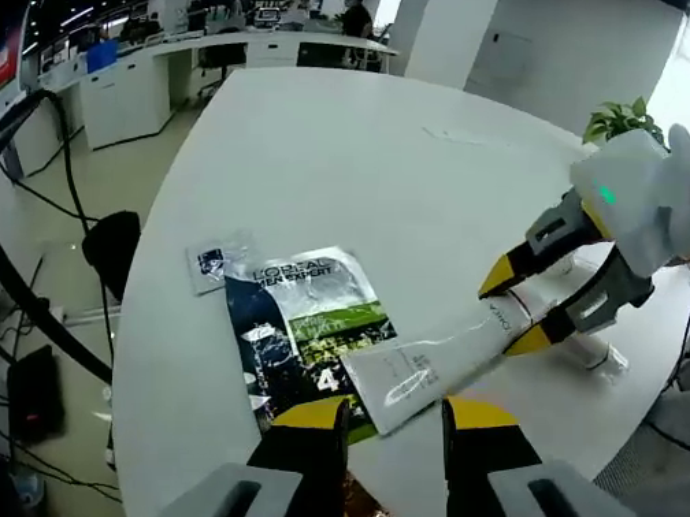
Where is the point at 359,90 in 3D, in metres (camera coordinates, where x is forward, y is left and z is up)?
(0.675, -0.023, 0.444)

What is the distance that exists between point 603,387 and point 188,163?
57.4 cm

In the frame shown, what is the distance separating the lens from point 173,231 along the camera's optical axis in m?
0.26

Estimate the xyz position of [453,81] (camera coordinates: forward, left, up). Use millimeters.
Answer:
(2331, -1004, 1785)

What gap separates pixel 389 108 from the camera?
593 millimetres

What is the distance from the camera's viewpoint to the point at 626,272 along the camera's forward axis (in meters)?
0.11

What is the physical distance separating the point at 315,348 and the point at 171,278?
0.471 ft

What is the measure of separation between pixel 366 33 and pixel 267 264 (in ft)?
11.78

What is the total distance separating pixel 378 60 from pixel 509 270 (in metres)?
3.03

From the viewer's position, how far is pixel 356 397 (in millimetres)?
175

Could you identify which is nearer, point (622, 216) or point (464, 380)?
point (622, 216)

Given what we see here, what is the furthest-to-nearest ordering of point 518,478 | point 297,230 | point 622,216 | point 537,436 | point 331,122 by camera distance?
point 331,122 > point 297,230 > point 537,436 > point 622,216 > point 518,478

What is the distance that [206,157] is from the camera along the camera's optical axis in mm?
359

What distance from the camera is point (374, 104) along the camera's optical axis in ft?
1.96

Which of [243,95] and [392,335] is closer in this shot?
[392,335]

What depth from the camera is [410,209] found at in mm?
326

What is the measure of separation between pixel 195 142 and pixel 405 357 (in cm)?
43.0

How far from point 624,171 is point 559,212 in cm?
8.8

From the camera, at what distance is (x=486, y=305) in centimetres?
21.0

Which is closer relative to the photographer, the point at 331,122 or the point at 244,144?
the point at 244,144

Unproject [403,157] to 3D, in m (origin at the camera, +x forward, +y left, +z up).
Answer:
(0.421, -0.086, 0.156)

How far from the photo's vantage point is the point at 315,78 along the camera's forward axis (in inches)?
28.65

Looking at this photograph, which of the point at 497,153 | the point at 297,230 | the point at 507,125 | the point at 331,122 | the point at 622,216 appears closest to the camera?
the point at 622,216
